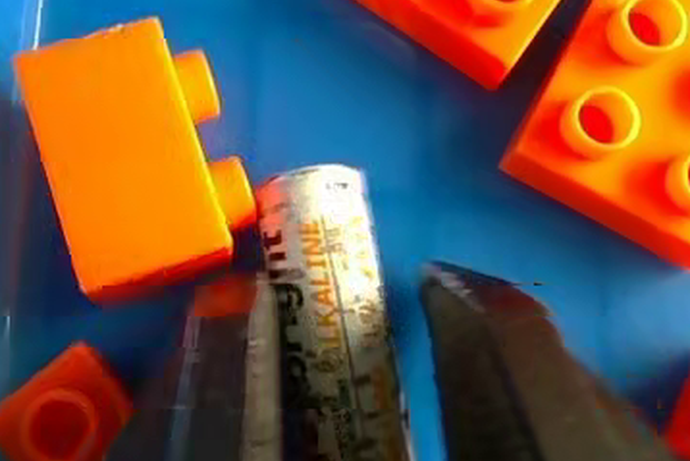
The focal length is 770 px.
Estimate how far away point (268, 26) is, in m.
0.116
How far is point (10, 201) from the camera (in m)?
0.103
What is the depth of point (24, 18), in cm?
10.9
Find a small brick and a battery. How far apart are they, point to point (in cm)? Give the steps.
Small brick: at (124, 161), depth ≈ 9.2 cm
Battery: at (340, 359), depth ≈ 9.4 cm
Difference in the image plane ≈ 3.6 cm
Depth difference = 9.4 - 9.2 = 0.2 cm
Straight-line distance = √(difference in the image plane² + depth difference²) = √(3.6² + 0.2²) = 3.6 cm
